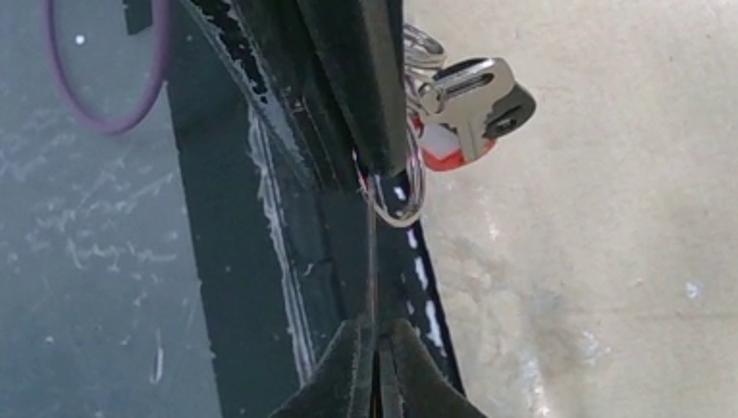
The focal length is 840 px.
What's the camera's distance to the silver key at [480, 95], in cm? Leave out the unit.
18.3

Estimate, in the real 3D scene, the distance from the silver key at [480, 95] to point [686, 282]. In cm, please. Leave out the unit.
15.9

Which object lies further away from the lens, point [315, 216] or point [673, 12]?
point [315, 216]

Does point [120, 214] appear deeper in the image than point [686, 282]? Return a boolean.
true

